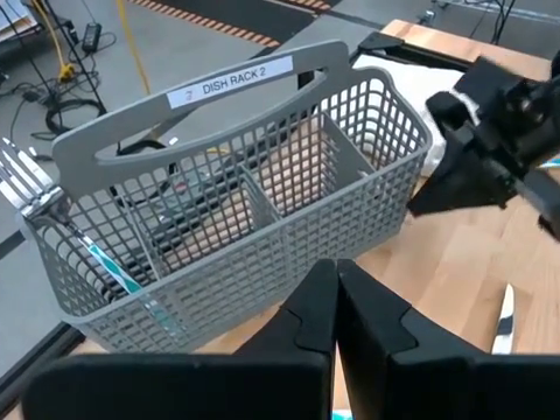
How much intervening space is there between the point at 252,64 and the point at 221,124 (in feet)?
5.073

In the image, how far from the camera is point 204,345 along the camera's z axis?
1.177 ft

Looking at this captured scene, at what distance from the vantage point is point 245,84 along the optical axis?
0.296 metres

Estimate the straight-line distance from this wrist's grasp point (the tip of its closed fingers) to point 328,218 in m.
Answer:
0.209

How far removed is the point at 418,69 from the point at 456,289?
13.22 inches

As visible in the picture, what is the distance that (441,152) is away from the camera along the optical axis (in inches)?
17.76

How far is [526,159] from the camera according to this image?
0.293 m

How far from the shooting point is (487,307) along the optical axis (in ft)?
1.178

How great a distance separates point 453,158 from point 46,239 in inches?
13.15

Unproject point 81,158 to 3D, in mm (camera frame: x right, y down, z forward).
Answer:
(-142, -37, 279)

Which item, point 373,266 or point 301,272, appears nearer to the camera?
point 301,272

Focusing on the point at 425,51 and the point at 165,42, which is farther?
the point at 165,42

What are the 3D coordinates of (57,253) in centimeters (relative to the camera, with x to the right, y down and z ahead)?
(-16.1, 3.2, 28.2)

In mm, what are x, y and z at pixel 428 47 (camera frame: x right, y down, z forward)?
(258, -282, 639)

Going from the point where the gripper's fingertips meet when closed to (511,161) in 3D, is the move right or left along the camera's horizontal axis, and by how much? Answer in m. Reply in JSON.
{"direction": "right", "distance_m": 0.173}

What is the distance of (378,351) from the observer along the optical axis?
2.54 inches

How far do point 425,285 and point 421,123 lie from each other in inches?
6.47

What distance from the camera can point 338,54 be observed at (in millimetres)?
320

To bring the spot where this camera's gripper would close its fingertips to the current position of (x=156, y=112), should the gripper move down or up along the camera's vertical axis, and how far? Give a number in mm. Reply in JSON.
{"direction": "up", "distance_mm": 94}

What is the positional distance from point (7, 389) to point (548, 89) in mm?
511

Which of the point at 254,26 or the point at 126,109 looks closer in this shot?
the point at 126,109

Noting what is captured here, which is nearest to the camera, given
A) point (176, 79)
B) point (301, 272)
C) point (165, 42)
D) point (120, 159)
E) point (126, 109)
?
point (126, 109)

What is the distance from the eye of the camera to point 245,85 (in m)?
0.297

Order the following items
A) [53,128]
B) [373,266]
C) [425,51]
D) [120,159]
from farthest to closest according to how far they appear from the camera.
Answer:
[53,128] → [425,51] → [373,266] → [120,159]

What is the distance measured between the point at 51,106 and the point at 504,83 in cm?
221.7

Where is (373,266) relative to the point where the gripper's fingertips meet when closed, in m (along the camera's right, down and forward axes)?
(0.084, 0.040, 0.290)

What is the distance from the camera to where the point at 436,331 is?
0.205 ft
